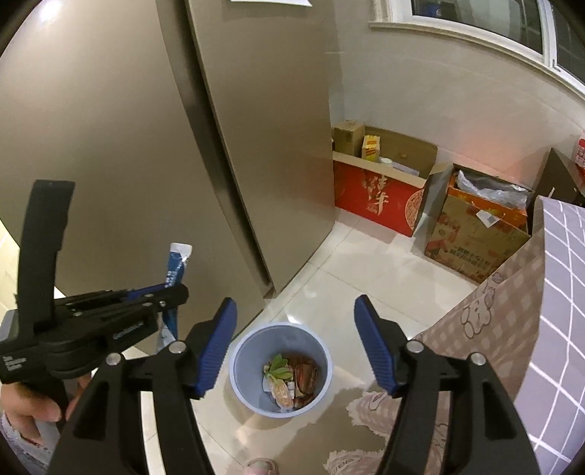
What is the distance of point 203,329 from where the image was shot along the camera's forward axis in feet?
0.280

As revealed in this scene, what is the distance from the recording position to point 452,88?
2.078 ft

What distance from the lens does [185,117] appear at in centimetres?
36.3

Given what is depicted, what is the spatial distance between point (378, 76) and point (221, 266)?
1030 mm

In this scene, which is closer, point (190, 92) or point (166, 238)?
point (190, 92)

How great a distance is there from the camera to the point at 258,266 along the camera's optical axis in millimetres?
788

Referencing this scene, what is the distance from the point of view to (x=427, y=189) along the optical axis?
0.916 meters

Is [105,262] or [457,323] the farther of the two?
[105,262]

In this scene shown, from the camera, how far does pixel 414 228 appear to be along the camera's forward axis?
1019 mm

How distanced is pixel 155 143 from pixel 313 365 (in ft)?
2.393

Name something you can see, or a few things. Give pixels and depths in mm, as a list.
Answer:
- cardboard box (477, 235): 691 mm
- tall beige refrigerator (254, 148): 534 mm
- sachet (175, 265): 195 mm
- red box (375, 201): 1044 mm

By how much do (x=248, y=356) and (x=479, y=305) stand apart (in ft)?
1.888

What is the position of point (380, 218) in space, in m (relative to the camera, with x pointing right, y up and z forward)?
(0.434, 0.096, 1.088)

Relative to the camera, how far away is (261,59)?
42.3 cm

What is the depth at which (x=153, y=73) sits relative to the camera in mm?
271

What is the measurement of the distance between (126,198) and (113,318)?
34.0cm

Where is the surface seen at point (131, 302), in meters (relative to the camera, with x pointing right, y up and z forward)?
(-0.105, -0.042, 0.121)
